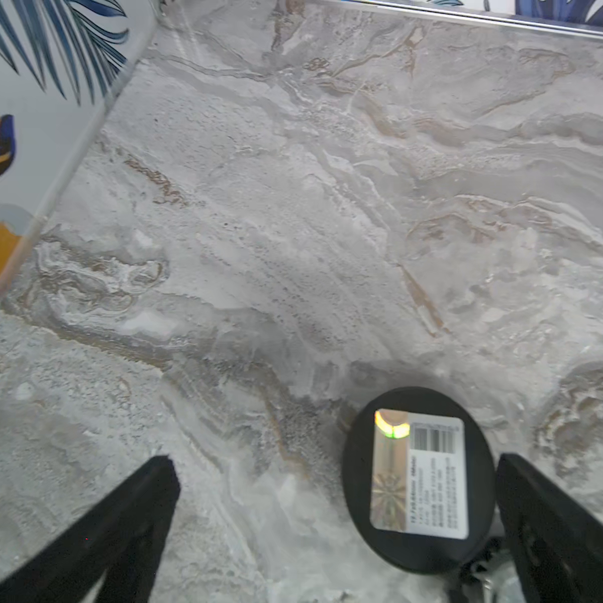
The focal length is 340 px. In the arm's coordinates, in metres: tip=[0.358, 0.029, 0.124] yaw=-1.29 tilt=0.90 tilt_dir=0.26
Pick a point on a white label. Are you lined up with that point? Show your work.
White label: pixel (420, 442)
Where the gripper would land if lowered vertically: (334, 462)
Offset right in the picture ≈ 0.048 m
Offset up in the picture ≈ 0.010 m
Picture right, in the arm's axes = (cos(yaw), sin(yaw)) = (cos(-1.29), sin(-1.29)) = (0.277, -0.961)
Picture up, in the arm's axes = (-sin(yaw), cos(yaw)) = (0.961, 0.277)
Move = offset right · picture right + offset up · picture up = 0.048 · (0.277, -0.961) + 0.010 · (0.961, 0.277) = (0.023, -0.043) m
New position = tip + move = (0.358, 0.029) + (0.023, -0.043) = (0.381, -0.014) m
Length of the move = √(0.023² + (-0.043)²) = 0.049 m
Lined up (within 0.02 m)? 0.049 ≥ 0.02, so no
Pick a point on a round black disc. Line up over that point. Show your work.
Round black disc: pixel (420, 554)
Where the gripper would land if lowered vertically: (334, 462)
Offset right in the picture ≈ 0.043 m
Offset up in the picture ≈ -0.037 m
Picture right, in the arm's axes = (cos(yaw), sin(yaw)) = (cos(-1.29), sin(-1.29)) = (0.277, -0.961)
Picture up, in the arm's axes = (-sin(yaw), cos(yaw)) = (0.961, 0.277)
Move = offset right · picture right + offset up · picture up = 0.043 · (0.277, -0.961) + (-0.037) · (0.961, 0.277) = (-0.024, -0.052) m
New position = tip + move = (0.358, 0.029) + (-0.024, -0.052) = (0.334, -0.023) m
Length of the move = √((-0.024)² + (-0.052)²) = 0.057 m
Already lined up (within 0.02 m)? 0.057 ≥ 0.02, so no
